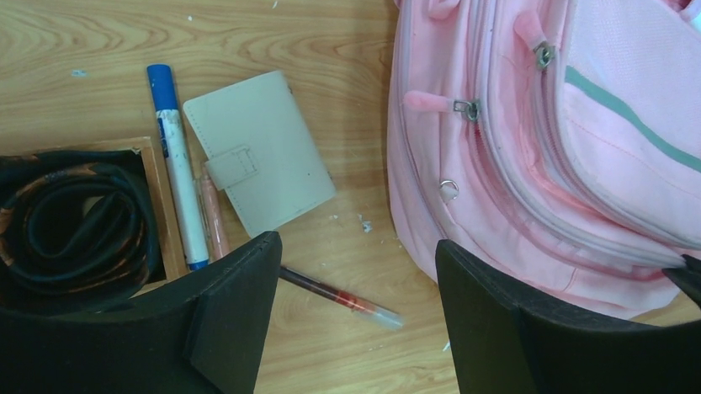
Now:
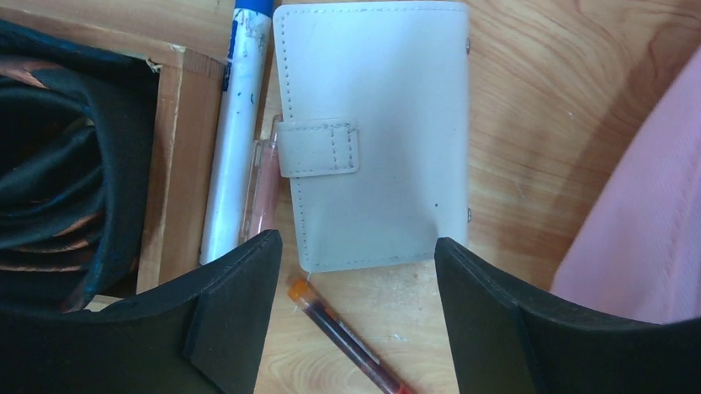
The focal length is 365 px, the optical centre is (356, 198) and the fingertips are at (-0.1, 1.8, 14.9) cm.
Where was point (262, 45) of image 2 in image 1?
[179, 125]
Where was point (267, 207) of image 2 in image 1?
[215, 214]
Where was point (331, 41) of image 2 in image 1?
[219, 110]
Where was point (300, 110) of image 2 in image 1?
[216, 150]
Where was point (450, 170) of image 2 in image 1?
[306, 154]
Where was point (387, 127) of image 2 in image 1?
[265, 143]
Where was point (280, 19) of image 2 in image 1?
[187, 108]
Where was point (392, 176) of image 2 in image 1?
[279, 167]
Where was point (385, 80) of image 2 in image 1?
[255, 119]
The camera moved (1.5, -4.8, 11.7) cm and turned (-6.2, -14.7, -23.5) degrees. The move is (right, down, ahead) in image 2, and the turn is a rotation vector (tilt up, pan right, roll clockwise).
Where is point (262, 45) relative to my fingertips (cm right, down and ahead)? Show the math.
In image 1: (179, 125)
Lens distortion: small
Without the rotation = (179, 125) rotated by (6.2, 14.7, 23.5) degrees = (326, 46)
Disparity in x = 326 − 262 = 64 px
Pixels from centre = 326 − 356 = -30 px
Depth = (focal length × move right − pixels from centre × move ahead) / disparity = (365 × 1.5 − (-30) × 11.7) / 64 = (547.5 − (-351)) / 64 = 898.5 / 64 = 14.0 cm
Right of the camera = (x − centre x) × depth / focal length = (262 − 356) × 14.0 / 365 = -3.6 cm
Down from the camera = (y − centre y) × depth / focal length = (45 − 198) × 14.0 / 365 = -5.9 cm
From the fingertips = (right, down, depth) − fingertips = (-3.6, -5.9, 14.0) − (-0.1, 1.8, 14.9) = (-3.5, -7.7, -0.9) cm
Would closing now pinch that exact spot? no
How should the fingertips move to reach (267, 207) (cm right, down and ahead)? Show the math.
In image 1: (215, 214)
Lens distortion: small
Without the rotation = (215, 214) rotated by (6.2, 14.7, 23.5) degrees = (325, 139)
Disparity in y = 139 − 207 = -68 px
Pixels from centre = 139 − 198 = -59 px
Depth = (focal length × move down − pixels from centre × move ahead) / disparity = (365 × (-4.8) − (-59) × 11.7) / (-68) = (-1752 − (-690.3)) / (-68) = -1061.7 / (-68) = 15.6 cm
Right of the camera = (x − centre x) × depth / focal length = (267 − 356) × 15.6 / 365 = -3.8 cm
Down from the camera = (y − centre y) × depth / focal length = (207 − 198) × 15.6 / 365 = 0.4 cm
From the fingertips = (right, down, depth) − fingertips = (-3.8, 0.4, 15.6) − (-0.1, 1.8, 14.9) = (-3.7, -1.4, 0.7) cm
Would closing now pinch that exact spot? maybe
